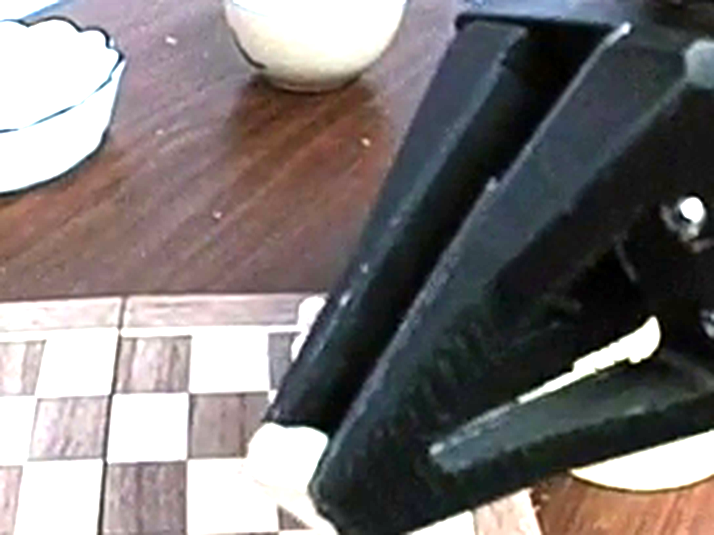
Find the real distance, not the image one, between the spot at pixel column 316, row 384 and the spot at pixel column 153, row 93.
18 inches.
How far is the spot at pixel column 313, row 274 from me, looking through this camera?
16 inches.
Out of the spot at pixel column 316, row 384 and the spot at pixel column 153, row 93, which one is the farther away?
The spot at pixel column 153, row 93.
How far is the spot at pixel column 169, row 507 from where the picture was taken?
11 inches.
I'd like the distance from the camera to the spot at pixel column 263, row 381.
13 inches.
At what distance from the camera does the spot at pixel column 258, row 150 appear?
19 inches.
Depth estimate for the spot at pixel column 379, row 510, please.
5 inches.
